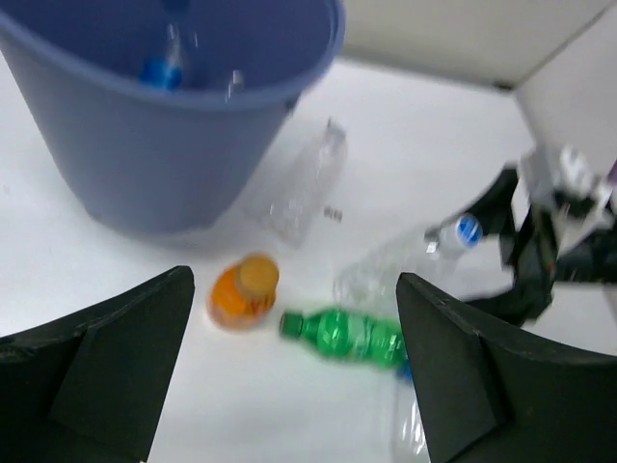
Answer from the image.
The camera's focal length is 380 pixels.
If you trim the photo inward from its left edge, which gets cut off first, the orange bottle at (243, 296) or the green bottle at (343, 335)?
the orange bottle
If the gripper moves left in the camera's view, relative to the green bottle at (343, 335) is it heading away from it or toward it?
away from it
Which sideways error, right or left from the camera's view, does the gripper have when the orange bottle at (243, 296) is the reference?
right
